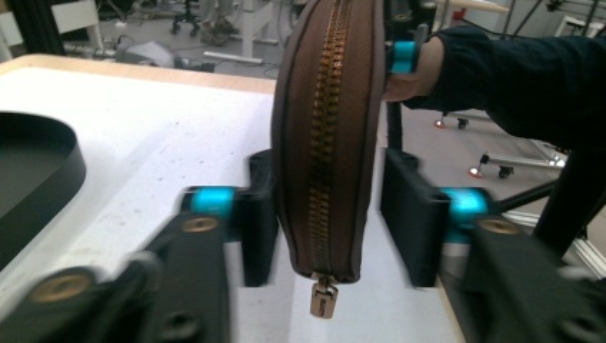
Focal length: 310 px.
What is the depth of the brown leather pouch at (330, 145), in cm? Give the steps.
Real span ≈ 2.8 cm
Edges: (272, 138), (373, 150)
Span in pixels = √((373 − 272)² + (150 − 138)²) = 102 px
Depth = focal length × real span / span in pixels = 310 × 2.8 / 102 = 8.5 cm
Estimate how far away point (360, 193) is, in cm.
8.5
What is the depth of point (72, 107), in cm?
36.6
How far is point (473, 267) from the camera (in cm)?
6.9
